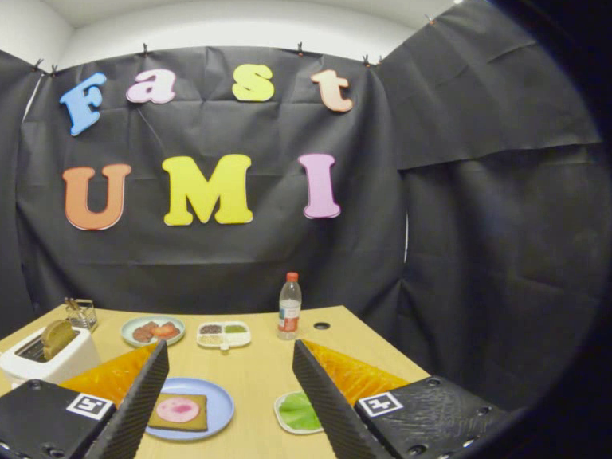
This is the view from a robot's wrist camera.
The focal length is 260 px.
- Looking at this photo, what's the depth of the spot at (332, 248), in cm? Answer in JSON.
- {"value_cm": 113.7}
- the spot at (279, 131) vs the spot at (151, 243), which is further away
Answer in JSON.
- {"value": "spot at (279, 131)"}
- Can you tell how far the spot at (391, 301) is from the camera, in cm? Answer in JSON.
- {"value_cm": 116.7}
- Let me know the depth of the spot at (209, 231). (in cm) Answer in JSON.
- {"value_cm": 97.4}
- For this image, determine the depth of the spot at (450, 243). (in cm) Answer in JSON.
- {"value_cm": 93.4}
